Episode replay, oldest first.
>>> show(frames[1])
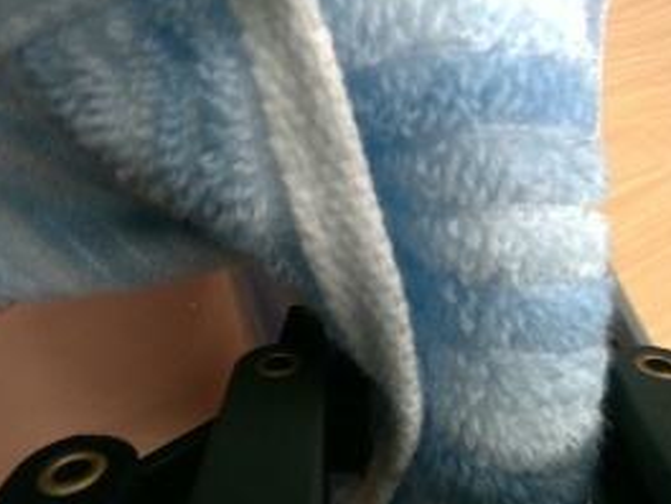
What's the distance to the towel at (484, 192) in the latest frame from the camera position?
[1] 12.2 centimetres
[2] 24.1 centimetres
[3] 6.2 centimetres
3
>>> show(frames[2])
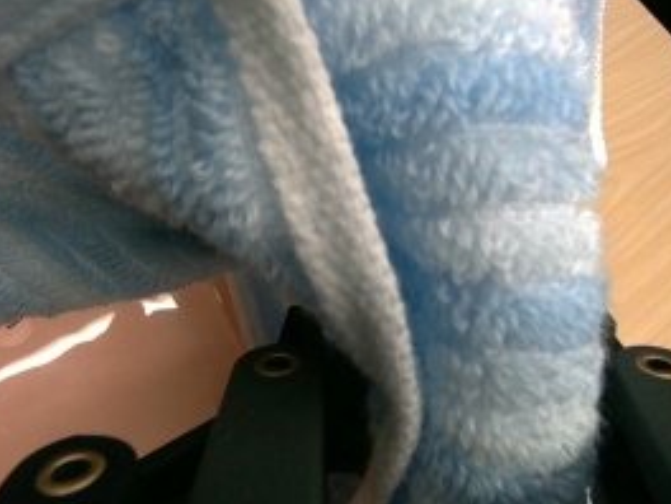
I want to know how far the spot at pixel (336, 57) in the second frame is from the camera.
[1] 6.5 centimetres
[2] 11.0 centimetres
1
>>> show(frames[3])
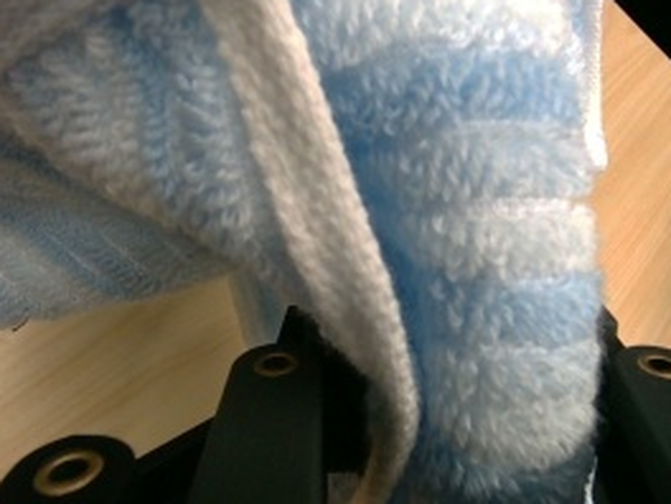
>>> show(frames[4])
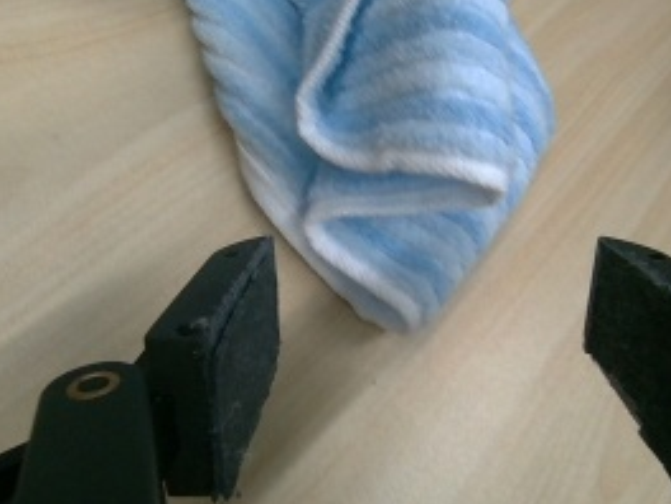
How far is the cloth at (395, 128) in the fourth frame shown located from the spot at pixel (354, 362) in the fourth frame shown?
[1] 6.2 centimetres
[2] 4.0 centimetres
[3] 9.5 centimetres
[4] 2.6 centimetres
1
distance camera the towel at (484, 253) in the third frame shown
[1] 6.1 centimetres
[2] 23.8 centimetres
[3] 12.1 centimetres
1
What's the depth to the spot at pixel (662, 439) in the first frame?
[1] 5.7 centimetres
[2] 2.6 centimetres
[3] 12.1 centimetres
1
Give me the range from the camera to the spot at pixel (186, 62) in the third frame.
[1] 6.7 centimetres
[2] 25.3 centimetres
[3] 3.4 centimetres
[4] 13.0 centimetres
1
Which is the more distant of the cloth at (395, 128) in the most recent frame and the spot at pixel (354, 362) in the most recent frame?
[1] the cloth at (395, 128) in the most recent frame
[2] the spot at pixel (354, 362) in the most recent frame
2
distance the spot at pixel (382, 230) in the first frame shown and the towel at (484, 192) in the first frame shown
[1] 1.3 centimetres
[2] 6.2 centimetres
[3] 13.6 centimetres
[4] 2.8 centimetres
1
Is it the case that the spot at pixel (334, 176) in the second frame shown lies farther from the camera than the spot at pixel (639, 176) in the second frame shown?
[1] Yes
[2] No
2
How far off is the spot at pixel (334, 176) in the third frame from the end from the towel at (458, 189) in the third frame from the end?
1.5 centimetres.
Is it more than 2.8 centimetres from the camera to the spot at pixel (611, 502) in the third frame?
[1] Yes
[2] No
1
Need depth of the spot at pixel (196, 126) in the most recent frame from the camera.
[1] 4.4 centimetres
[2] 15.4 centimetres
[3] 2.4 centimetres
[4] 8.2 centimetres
2
